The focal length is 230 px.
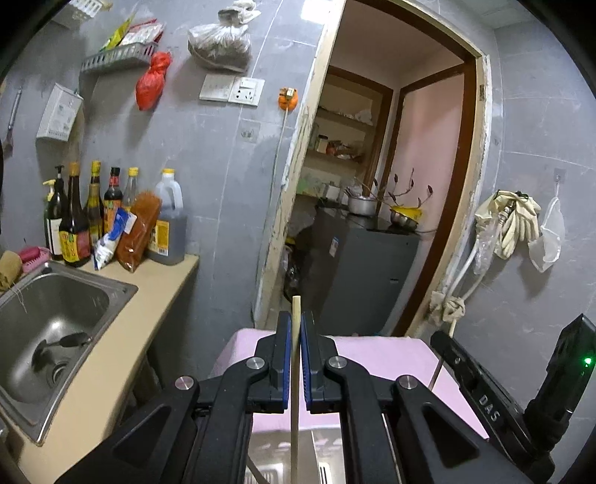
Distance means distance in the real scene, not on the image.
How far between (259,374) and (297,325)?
0.132ft

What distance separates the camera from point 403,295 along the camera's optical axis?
129.4 centimetres

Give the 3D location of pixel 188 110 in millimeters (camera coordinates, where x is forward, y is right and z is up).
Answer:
(491, -296, 415)

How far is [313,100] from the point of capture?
0.539m

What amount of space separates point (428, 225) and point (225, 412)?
54.17 inches

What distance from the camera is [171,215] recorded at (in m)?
0.514

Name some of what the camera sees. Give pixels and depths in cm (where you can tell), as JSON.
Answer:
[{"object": "counter", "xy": [123, 328], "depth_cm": 31.0}, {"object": "steel sink", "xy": [56, 309]}, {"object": "pale wooden chopstick", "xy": [295, 317]}]

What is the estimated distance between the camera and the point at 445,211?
0.830m

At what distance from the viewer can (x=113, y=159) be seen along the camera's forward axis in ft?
1.624

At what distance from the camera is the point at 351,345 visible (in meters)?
0.435

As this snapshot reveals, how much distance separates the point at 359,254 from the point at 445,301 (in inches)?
19.69

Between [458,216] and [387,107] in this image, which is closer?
[458,216]

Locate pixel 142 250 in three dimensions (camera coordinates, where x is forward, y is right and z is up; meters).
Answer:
(0.500, -0.394, 0.025)

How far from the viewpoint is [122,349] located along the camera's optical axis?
0.891 feet

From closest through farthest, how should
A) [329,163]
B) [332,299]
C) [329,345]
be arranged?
[329,345] → [332,299] → [329,163]

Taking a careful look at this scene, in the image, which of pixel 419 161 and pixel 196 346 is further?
pixel 419 161

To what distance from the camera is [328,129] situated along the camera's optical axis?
69.43 inches

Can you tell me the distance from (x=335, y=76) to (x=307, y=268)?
5.403ft
